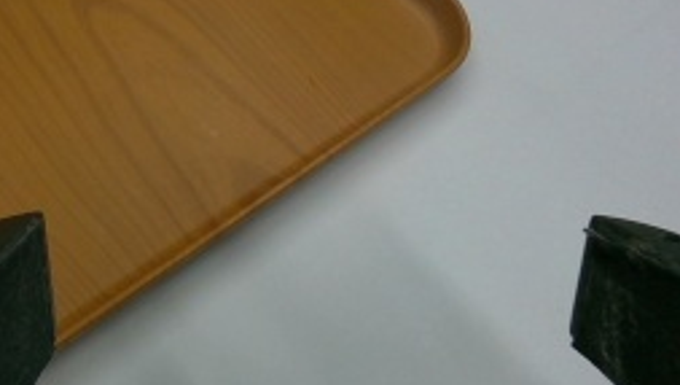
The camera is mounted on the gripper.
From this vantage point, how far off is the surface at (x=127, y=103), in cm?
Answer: 19.7
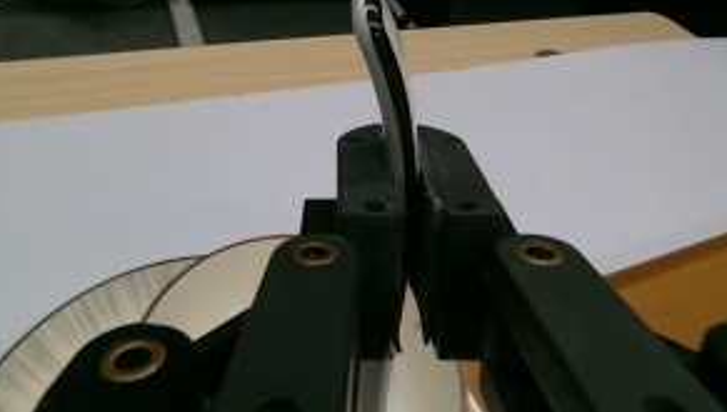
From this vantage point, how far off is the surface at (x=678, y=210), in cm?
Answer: 39.2
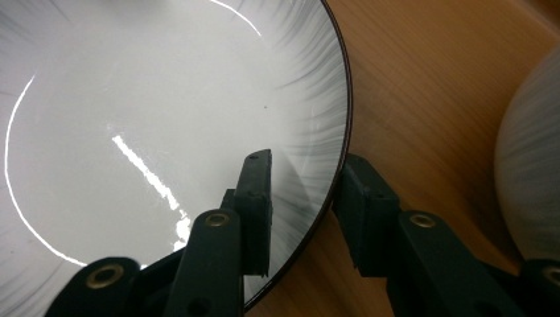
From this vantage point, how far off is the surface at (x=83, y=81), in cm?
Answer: 12.5
